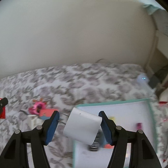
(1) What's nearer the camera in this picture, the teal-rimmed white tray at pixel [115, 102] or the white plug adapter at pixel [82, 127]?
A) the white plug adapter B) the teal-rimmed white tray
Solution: A
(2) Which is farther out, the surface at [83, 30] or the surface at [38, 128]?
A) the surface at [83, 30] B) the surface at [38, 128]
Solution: A
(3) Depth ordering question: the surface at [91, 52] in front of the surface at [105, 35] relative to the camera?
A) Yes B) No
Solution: B
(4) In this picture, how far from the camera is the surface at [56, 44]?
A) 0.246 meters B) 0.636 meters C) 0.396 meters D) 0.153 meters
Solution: C
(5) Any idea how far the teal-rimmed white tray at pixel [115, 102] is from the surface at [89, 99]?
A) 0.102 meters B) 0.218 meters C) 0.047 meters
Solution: A
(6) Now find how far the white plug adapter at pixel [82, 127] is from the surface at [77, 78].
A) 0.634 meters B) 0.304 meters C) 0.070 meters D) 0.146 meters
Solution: B
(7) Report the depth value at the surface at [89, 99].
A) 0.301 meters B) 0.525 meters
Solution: A
